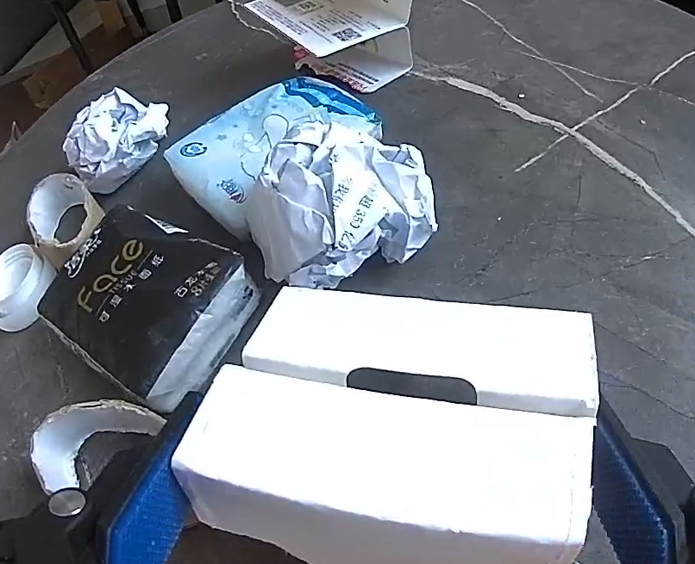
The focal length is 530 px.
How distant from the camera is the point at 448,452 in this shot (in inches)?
3.43

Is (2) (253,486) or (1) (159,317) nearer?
(2) (253,486)

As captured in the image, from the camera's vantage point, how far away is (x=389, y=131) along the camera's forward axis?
0.22 m

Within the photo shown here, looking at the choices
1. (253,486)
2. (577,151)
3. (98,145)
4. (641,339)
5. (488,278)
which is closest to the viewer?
(253,486)

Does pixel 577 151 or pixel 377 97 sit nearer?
pixel 577 151

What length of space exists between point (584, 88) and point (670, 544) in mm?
206

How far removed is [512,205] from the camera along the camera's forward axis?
17.9 centimetres

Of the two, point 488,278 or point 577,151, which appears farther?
point 577,151

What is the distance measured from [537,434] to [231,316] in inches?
4.07

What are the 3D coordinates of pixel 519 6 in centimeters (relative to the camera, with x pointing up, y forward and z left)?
(16.1, 26.7, -9.9)

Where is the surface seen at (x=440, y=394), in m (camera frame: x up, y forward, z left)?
(-0.022, 0.098, -0.017)

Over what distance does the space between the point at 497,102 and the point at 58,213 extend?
0.699ft

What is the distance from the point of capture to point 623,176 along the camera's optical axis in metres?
0.18

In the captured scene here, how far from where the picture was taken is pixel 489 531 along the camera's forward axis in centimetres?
7.5

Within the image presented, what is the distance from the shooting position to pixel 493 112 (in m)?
0.21

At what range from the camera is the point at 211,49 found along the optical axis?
30.5cm

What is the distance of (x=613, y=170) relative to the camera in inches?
7.04

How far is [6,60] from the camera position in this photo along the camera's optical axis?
6.391ft

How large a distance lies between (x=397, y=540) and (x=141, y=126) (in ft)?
0.65

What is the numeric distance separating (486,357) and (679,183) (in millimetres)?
126

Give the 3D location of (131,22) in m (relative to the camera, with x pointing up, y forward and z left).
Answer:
(0.877, 1.565, 0.765)

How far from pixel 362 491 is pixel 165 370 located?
0.274 ft

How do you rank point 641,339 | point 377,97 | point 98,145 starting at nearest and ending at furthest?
1. point 641,339
2. point 98,145
3. point 377,97
